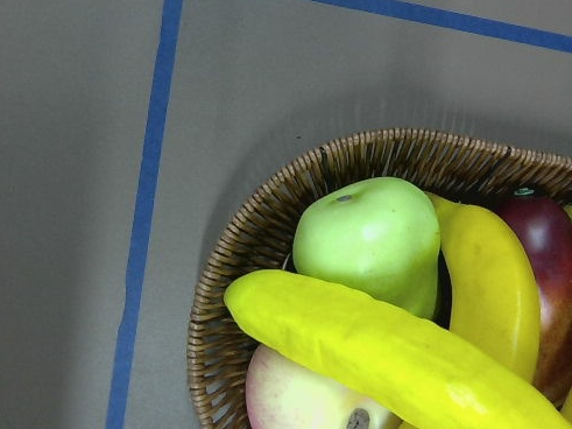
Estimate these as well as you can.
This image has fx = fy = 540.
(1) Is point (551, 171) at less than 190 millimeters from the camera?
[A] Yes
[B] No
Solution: [B] No
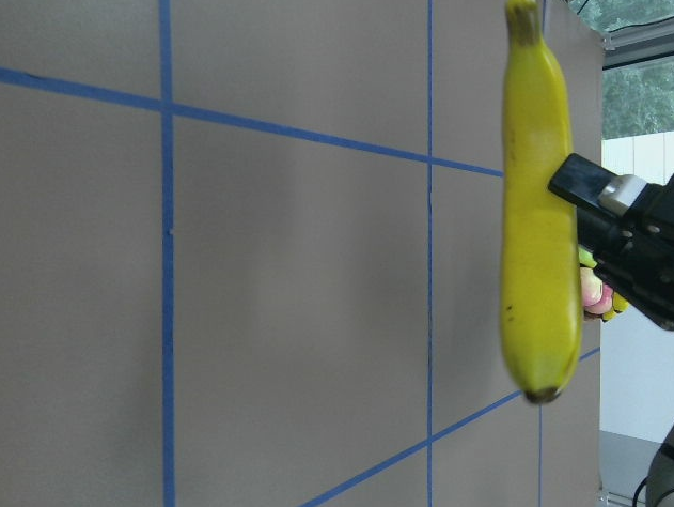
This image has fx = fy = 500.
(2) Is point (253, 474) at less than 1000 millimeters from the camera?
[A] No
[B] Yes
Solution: [B] Yes
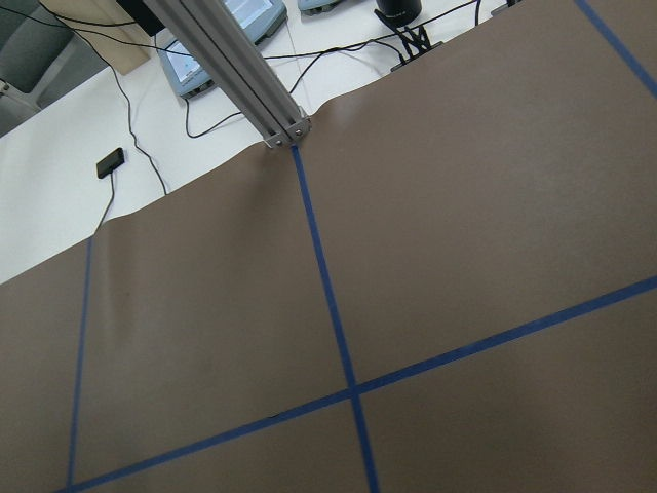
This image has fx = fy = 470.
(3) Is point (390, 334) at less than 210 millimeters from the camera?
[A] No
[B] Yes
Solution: [A] No
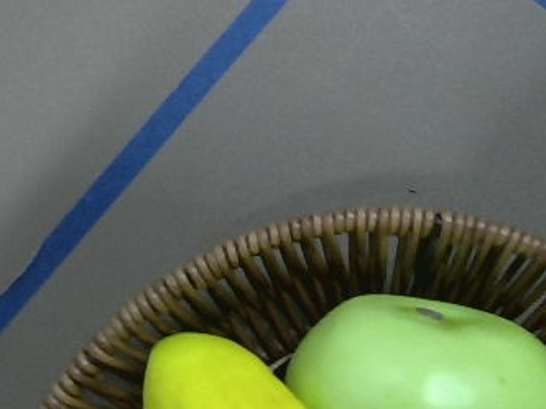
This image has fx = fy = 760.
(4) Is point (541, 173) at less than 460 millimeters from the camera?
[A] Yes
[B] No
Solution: [A] Yes
